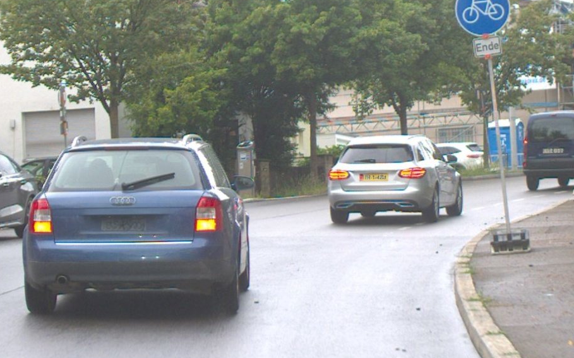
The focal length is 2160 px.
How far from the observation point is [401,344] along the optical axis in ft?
48.2

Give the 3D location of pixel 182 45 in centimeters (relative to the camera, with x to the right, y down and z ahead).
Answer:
(-241, -307, 4971)

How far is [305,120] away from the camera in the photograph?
65.6m

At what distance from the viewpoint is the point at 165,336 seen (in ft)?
50.2

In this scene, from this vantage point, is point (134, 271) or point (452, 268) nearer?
point (134, 271)

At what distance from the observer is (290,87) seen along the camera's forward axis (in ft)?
202

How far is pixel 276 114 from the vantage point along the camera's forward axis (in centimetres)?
6097

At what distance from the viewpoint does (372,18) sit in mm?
57775

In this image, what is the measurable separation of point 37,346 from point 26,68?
3468 centimetres

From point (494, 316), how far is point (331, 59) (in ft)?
138

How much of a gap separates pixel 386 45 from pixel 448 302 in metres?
39.8

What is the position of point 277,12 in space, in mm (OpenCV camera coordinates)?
(-247, -4439, 57856)

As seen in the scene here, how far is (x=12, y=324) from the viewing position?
1623 cm

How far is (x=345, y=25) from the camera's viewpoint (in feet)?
188

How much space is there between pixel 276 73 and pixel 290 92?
68.4 inches

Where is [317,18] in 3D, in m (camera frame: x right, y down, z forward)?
(0.80, -4.22, 57.31)

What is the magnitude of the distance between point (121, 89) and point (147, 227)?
3209cm

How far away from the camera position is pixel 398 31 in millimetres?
58296

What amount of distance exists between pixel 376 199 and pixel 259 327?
19.1m
